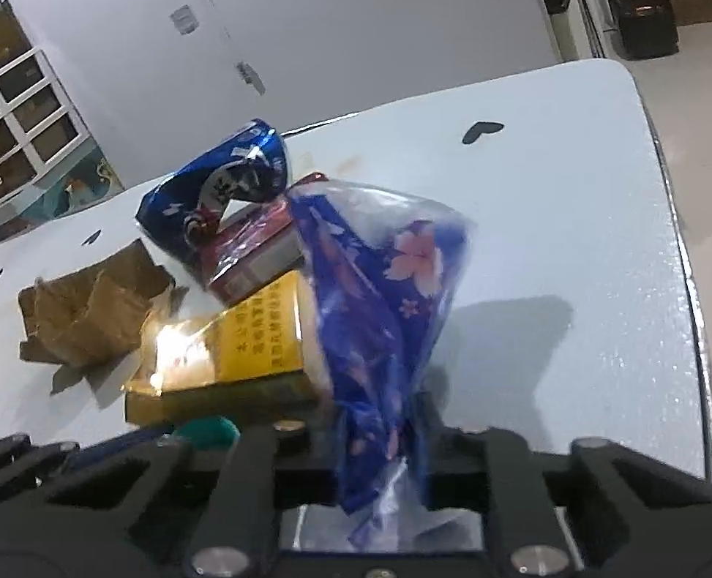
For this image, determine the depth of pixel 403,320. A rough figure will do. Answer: ~14 centimeters
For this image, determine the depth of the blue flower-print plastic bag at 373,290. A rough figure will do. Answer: ~14 centimeters
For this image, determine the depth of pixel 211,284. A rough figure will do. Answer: ~29 centimeters
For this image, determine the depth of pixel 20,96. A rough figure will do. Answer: ~110 centimeters
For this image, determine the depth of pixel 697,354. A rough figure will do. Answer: ~15 centimeters
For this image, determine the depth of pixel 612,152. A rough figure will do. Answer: ~25 centimeters
